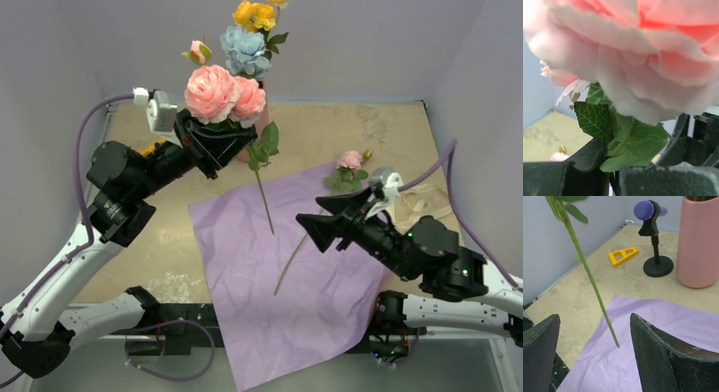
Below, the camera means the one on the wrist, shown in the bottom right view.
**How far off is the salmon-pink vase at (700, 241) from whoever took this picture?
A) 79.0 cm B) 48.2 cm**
B)

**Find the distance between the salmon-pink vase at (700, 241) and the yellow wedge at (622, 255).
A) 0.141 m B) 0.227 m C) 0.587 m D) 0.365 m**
D)

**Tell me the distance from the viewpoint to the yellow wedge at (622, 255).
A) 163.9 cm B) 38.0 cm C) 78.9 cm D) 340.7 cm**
C)

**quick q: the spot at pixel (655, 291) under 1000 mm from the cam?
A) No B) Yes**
B)

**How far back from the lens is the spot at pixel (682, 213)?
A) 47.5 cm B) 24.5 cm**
A)

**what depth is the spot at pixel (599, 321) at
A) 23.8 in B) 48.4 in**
A)

